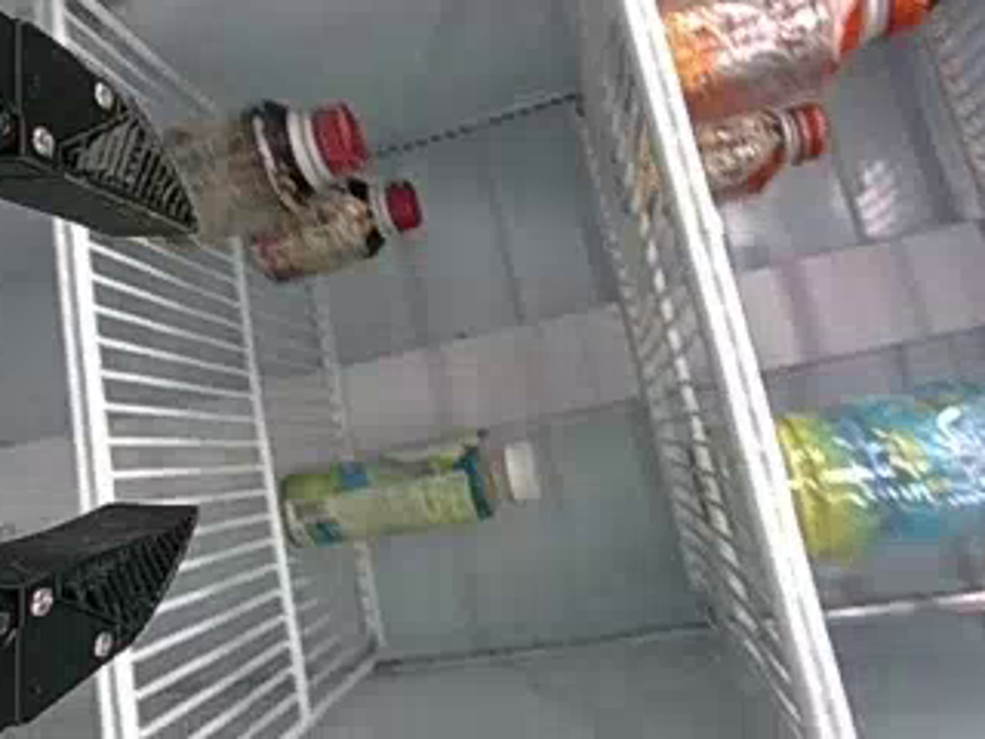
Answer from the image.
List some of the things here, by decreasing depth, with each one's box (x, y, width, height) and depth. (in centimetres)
1. brown bottle: [166, 102, 200, 141]; 36.4 cm
2. orange bottle: [662, 0, 277, 120]; 31.2 cm

